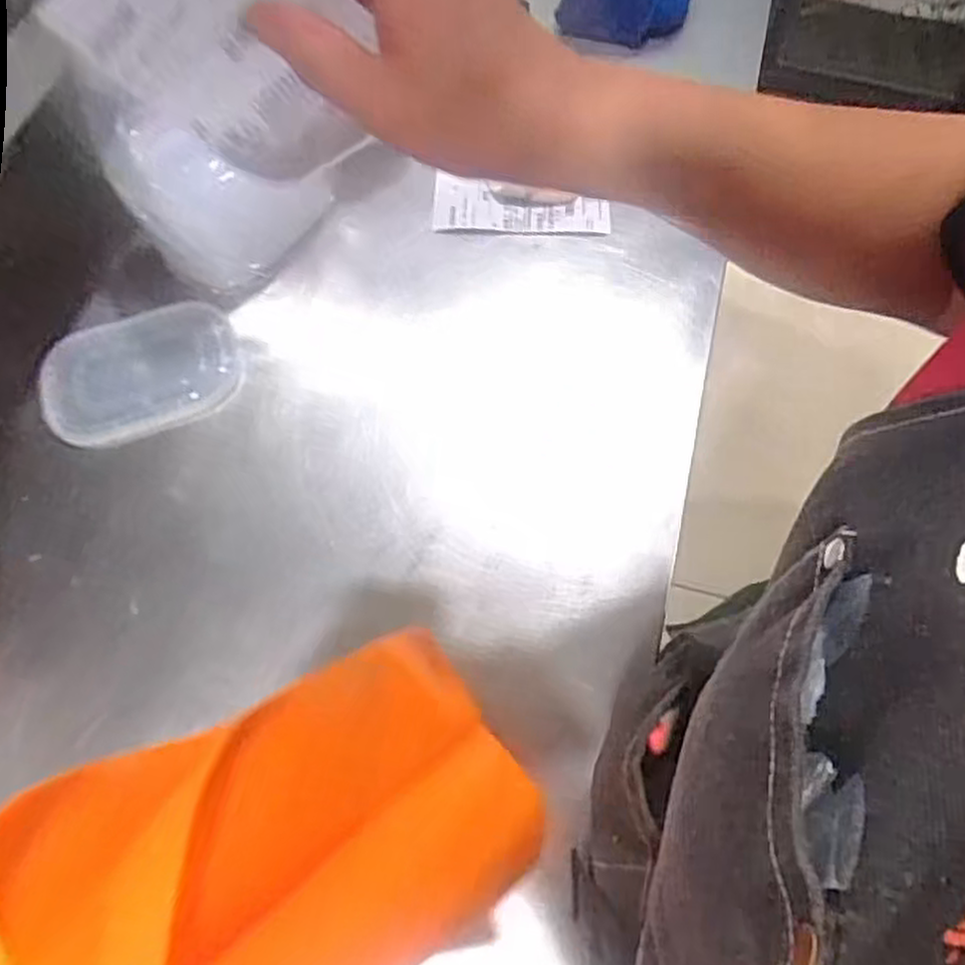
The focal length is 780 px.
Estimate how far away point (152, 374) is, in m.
0.579
